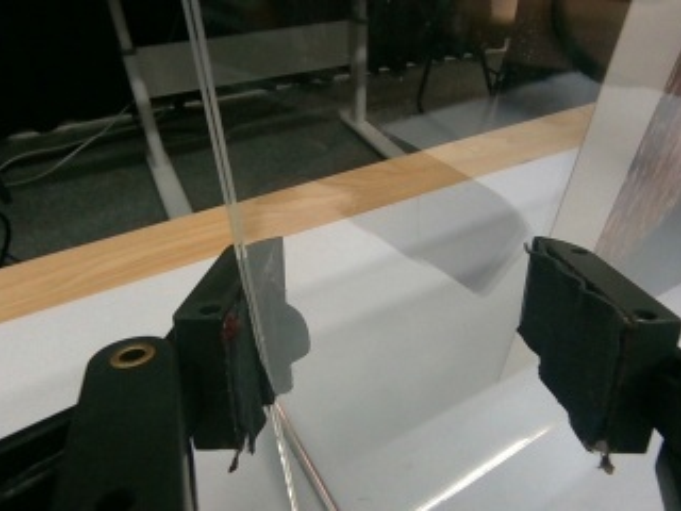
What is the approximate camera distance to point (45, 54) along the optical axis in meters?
1.616

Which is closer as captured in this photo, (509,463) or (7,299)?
(509,463)

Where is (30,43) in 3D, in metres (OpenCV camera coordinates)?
(-1.033, -0.708, 1.584)

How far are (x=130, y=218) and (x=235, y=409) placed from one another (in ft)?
4.712

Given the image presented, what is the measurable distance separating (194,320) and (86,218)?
1500 mm

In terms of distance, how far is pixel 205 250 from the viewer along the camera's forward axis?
1.037ft

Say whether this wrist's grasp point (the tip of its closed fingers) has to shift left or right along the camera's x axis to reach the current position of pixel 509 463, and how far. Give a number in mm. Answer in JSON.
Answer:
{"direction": "right", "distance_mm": 52}

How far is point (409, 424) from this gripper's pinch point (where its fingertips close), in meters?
0.109

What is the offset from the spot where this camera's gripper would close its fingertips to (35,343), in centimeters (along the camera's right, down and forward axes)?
(-16.5, 4.1, 12.1)

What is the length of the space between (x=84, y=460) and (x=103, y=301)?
224 millimetres

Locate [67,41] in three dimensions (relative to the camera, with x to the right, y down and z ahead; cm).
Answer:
(-93.0, -73.0, 161.0)

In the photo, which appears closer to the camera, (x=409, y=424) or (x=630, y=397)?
(x=630, y=397)

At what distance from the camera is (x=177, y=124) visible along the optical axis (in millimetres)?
1871

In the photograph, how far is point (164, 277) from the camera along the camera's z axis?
0.268 metres

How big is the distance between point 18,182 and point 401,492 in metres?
1.774

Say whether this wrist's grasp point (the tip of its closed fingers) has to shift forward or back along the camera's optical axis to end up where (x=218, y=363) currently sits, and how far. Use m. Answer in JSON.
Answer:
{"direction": "back", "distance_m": 0.037}

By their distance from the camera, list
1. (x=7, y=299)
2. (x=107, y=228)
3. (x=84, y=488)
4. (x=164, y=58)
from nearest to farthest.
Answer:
(x=84, y=488) < (x=7, y=299) < (x=107, y=228) < (x=164, y=58)

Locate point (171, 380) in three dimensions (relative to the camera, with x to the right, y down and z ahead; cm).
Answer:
(-2.3, 1.7, 6.5)

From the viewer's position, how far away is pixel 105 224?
1357mm

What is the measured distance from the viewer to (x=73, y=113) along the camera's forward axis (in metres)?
1.753

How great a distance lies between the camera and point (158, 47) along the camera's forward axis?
145.1 cm

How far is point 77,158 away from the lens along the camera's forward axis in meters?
1.658

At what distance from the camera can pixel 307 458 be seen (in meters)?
0.184

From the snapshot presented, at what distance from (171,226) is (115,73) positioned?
166.7 centimetres

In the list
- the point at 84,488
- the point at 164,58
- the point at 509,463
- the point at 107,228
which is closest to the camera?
the point at 84,488

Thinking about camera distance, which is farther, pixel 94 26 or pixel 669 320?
pixel 94 26

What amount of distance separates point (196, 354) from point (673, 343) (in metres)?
0.075
